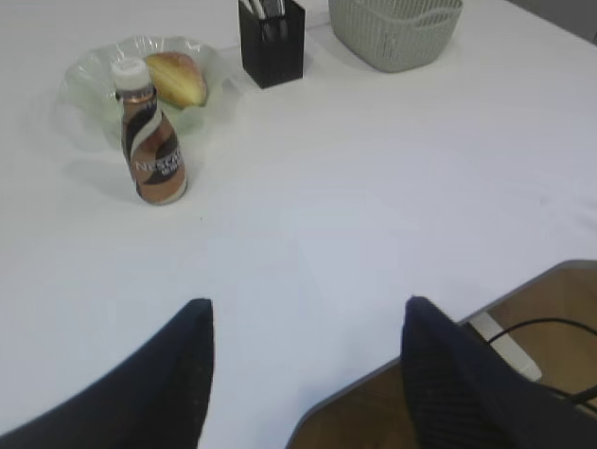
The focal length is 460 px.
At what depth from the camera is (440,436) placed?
9.4 cm

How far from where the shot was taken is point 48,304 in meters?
0.44

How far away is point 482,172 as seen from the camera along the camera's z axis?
0.57 meters

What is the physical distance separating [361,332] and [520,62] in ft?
1.84

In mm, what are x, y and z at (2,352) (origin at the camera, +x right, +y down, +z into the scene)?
(-253, 109, 405)

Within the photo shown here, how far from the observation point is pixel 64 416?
0.231 ft

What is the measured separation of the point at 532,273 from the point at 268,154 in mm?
324

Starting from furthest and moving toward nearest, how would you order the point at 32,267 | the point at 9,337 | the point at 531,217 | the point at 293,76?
the point at 293,76
the point at 531,217
the point at 32,267
the point at 9,337

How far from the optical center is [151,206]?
1.708 feet

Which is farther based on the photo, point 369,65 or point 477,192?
point 369,65

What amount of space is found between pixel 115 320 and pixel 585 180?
545 millimetres

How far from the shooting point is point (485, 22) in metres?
0.83

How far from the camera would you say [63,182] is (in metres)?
0.54

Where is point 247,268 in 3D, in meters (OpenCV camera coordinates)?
(-0.051, 0.044, 0.467)

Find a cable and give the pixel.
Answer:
(547, 319)

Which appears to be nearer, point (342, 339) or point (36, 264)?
point (342, 339)

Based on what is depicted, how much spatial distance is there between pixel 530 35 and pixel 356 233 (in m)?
0.57

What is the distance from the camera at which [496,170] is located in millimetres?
570
